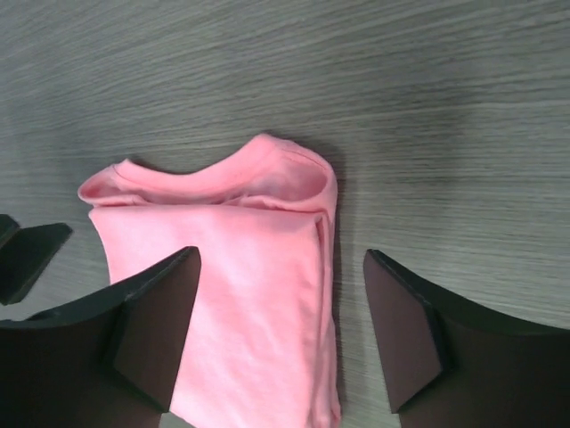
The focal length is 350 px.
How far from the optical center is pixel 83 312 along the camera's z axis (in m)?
0.076

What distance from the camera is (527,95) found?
0.146 metres

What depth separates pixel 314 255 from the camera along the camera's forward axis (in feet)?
0.636

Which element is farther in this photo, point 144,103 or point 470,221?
point 144,103

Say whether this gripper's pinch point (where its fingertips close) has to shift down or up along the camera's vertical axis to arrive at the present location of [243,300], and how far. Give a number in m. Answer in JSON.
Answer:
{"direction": "down", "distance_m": 0.037}

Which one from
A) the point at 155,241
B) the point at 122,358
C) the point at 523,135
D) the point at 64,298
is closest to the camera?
the point at 122,358

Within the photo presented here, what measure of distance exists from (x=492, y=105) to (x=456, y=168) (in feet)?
0.103

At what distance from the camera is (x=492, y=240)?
0.168 m

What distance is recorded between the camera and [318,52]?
0.184 metres

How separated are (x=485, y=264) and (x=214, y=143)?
17.7cm

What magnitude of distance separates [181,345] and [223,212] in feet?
0.346

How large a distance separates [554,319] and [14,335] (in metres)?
0.205

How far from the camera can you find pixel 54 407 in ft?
0.205

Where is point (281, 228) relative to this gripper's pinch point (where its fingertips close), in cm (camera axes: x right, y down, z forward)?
(0.0, -0.9, 4.8)

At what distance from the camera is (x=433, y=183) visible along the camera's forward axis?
6.86 inches

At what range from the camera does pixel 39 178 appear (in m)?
0.367

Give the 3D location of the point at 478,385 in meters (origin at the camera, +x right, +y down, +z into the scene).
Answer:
(0.035, 0.031, 0.062)

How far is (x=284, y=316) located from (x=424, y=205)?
0.102 m

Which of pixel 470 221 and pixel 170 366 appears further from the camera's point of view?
pixel 470 221

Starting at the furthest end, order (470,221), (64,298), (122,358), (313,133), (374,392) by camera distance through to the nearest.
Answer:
1. (64,298)
2. (374,392)
3. (313,133)
4. (470,221)
5. (122,358)

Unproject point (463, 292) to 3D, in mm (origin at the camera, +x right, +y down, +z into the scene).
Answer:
(93, 41, 182)

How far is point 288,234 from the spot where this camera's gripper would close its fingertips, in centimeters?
4.7

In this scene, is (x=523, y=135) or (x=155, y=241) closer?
(x=523, y=135)

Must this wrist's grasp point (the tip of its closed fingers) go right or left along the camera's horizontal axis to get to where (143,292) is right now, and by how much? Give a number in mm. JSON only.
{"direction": "left", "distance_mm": 35}

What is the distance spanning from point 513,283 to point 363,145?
0.100 m

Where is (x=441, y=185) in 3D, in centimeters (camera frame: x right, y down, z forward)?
(7.7, -1.4, 17.3)

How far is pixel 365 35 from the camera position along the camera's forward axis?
0.170 meters
